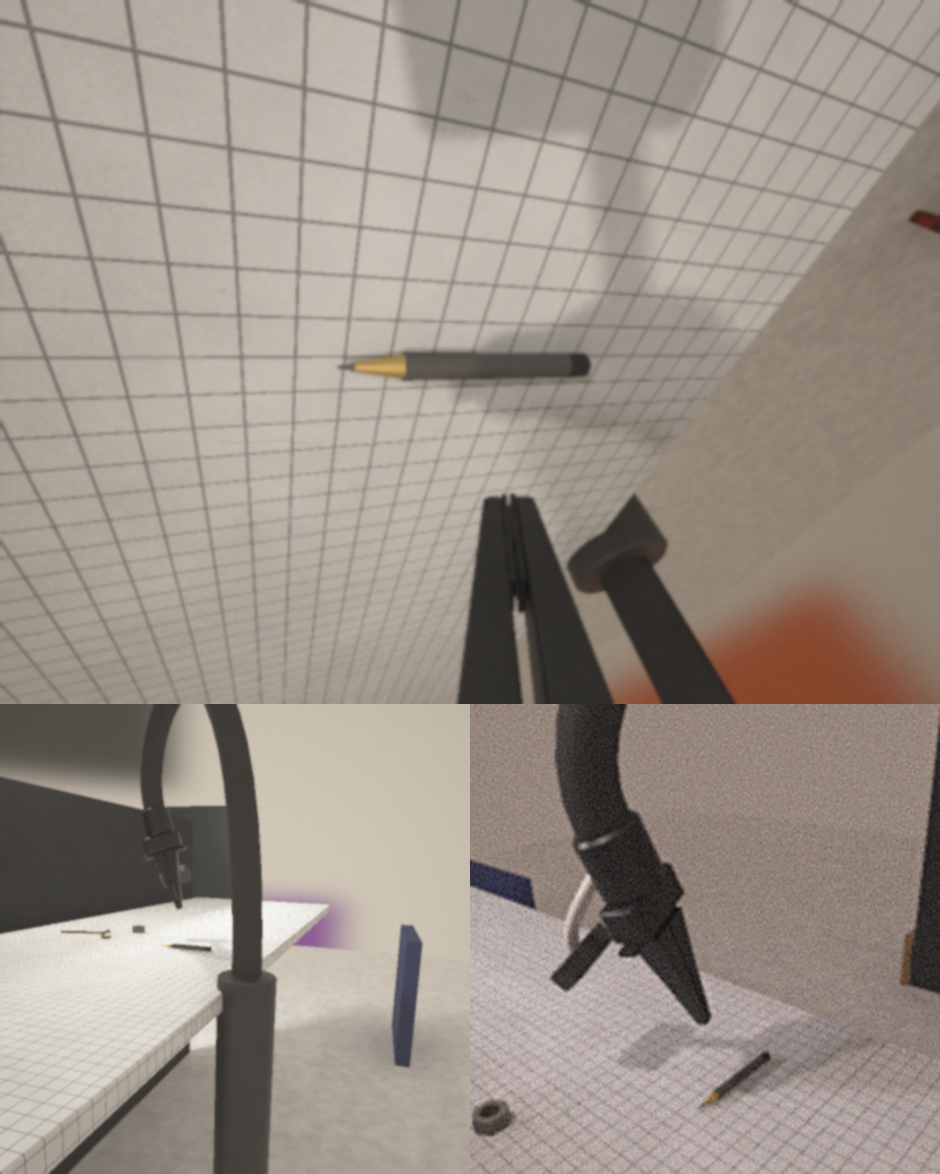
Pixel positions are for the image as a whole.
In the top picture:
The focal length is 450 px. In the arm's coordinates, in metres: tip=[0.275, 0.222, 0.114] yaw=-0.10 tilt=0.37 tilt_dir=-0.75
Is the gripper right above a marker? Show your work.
Marker: at (476, 365)
Spot straight below the gripper: (429, 322)
Gap right in the picture ≈ 0.016 m
Gap up in the picture ≈ -0.019 m
Picture right, in the arm's axes = (cos(yaw), sin(yaw)) = (cos(-0.10), sin(-0.10)) = (0.995, -0.100)
Picture up, in the arm's axes = (-sin(yaw), cos(yaw)) = (0.100, 0.995)
Move = gap right · picture right + gap up · picture up = 0.016 · (0.995, -0.100) + (-0.019) · (0.100, 0.995) = (0.014, -0.021) m
Goal = tip + move = (0.275, 0.222) + (0.014, -0.021) = (0.289, 0.201) m
Distance to move = √(0.014² + (-0.021)²) = 0.025 m
Lined up (within 0.02 m)? 0.025 ≥ 0.02, so no
